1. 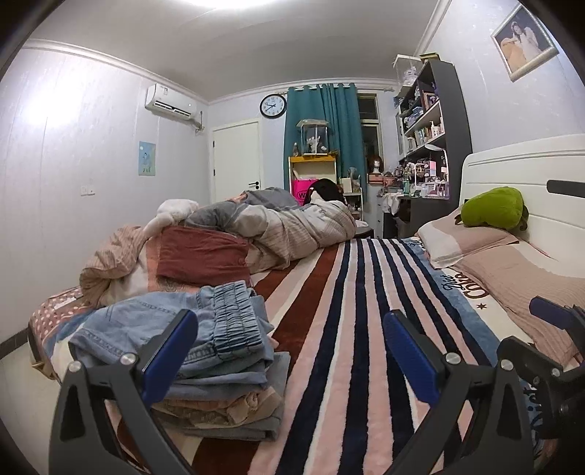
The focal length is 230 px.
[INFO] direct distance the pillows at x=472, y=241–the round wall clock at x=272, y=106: 3.290 m
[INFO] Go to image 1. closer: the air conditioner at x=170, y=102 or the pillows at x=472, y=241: The pillows
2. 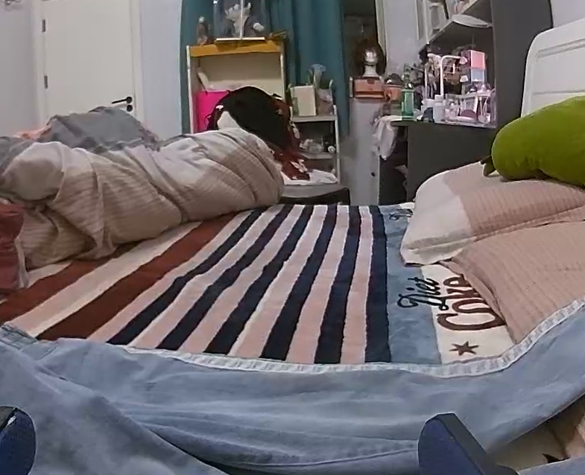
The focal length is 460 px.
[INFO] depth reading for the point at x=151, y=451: 0.309 m
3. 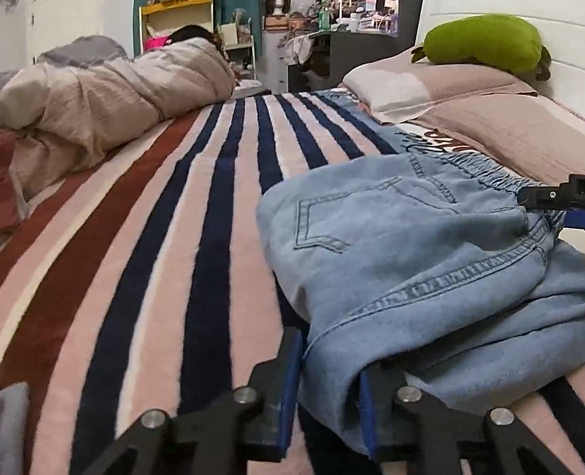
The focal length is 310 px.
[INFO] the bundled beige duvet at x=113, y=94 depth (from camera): 0.546 m
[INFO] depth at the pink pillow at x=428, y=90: 0.625 m
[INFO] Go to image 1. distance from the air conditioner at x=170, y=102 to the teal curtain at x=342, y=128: 2.368 m
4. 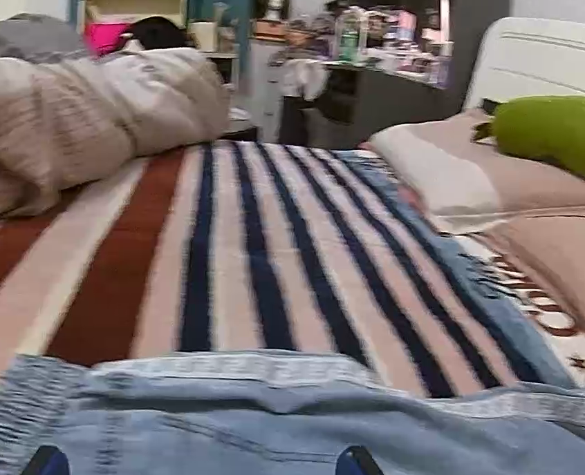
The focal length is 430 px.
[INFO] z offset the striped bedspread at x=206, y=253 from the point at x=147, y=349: 0.183 m
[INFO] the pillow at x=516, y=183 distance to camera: 0.749 m
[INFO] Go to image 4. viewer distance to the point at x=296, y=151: 1.173 m
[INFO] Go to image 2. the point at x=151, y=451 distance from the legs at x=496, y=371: 0.387 m
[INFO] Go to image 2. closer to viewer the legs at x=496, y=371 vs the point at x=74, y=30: The legs at x=496, y=371
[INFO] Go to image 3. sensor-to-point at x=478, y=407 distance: 0.108 m
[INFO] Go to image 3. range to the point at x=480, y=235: 0.147 m
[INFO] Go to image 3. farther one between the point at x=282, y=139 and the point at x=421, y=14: The point at x=421, y=14
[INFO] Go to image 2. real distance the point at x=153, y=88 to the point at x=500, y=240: 3.032 m
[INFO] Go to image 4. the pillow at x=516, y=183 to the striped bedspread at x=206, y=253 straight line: 0.617 m
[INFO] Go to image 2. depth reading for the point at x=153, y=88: 3.220 m
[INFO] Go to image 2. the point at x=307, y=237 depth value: 1.108 m
